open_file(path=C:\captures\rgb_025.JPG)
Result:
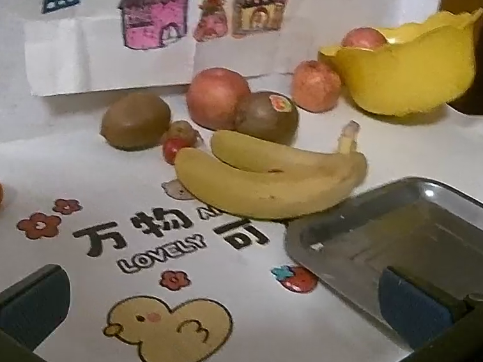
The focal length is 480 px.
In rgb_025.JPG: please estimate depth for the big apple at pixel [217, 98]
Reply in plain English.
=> Roughly 0.470 m from the viewpoint.
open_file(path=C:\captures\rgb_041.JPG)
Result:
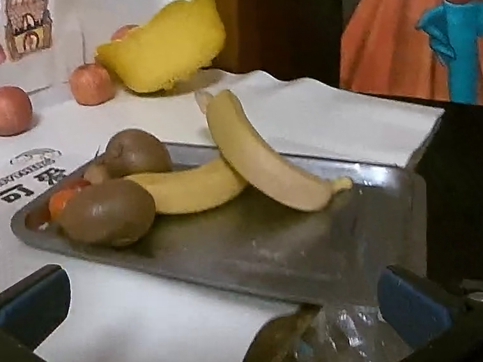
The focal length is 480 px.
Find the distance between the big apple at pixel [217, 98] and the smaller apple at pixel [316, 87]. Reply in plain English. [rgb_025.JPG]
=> ~0.145 m
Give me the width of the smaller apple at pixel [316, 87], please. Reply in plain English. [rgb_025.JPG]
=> Probably around 0.062 m.
